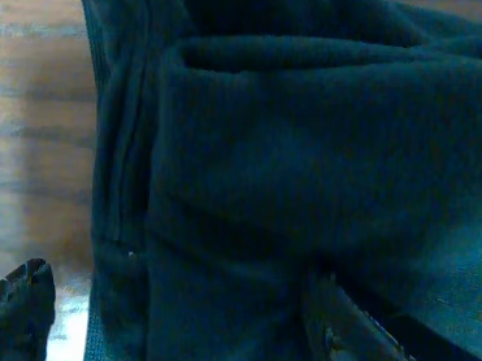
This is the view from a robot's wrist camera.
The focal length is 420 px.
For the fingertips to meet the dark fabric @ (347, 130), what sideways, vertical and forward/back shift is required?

Right: 0.038m; up: 0.032m; forward: 0.012m.

